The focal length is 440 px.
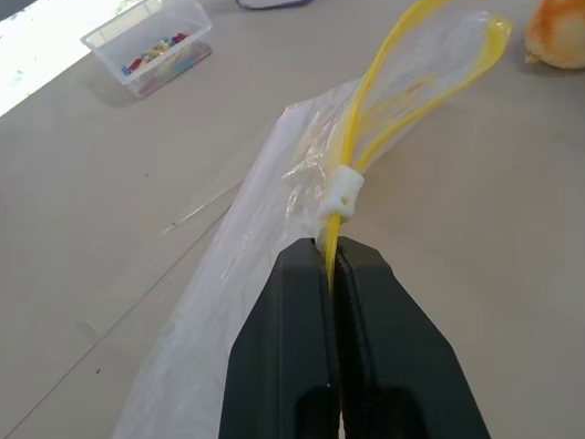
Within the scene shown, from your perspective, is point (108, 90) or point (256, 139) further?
point (108, 90)

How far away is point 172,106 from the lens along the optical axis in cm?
36.1

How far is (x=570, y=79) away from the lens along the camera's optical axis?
0.228 meters

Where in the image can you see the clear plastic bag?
(259, 248)

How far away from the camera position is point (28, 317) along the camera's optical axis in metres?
0.248

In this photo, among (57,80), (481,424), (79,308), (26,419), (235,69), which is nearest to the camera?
(481,424)

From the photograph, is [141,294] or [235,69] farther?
[235,69]

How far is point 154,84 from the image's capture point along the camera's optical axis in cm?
38.8

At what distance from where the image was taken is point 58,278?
0.857ft

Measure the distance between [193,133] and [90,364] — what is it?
176 millimetres

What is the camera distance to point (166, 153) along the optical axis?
0.313m

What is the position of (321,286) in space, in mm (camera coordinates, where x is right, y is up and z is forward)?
(5, -11, 73)

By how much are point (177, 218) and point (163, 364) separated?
9.3cm

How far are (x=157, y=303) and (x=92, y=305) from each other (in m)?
0.044

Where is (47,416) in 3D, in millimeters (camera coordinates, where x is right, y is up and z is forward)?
(-116, -93, 199)

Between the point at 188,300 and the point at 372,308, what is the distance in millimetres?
162

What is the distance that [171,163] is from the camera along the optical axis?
302mm

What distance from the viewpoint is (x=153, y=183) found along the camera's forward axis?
29.3cm
